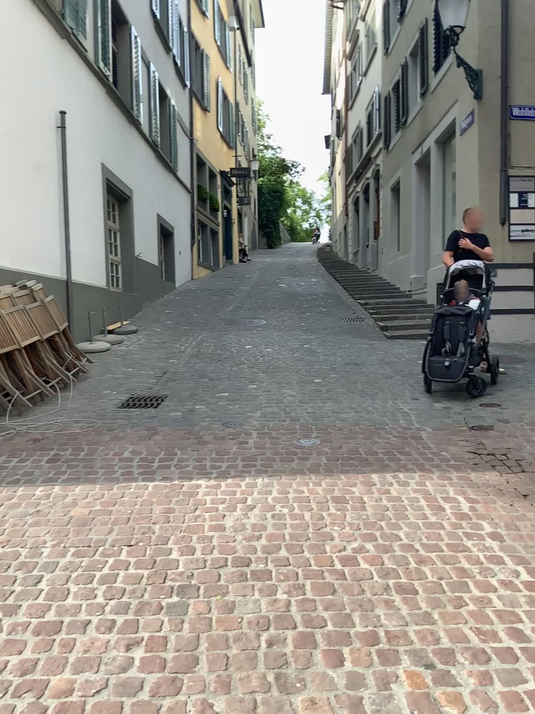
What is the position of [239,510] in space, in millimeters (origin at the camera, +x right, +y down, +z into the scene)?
(-144, 870, 3207)

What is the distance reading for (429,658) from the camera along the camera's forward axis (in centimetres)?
207

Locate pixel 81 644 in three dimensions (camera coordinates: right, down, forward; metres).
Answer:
(-0.67, 1.06, 2.14)

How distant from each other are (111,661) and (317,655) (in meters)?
0.72

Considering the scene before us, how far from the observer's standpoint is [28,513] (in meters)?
3.17

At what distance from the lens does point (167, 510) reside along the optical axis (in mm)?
3201

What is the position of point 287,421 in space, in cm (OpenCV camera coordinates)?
(17, 58, 475)

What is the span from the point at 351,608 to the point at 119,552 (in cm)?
110

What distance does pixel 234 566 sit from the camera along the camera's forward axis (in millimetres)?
2656

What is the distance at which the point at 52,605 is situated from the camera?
2.37 m

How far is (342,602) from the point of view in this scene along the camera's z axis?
7.86ft

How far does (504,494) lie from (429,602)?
128cm

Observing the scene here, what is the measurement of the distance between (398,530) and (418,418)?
6.55 feet

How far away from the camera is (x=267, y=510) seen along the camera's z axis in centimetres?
321

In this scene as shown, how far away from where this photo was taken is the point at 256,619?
90.0 inches

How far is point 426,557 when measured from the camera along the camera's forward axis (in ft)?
8.98
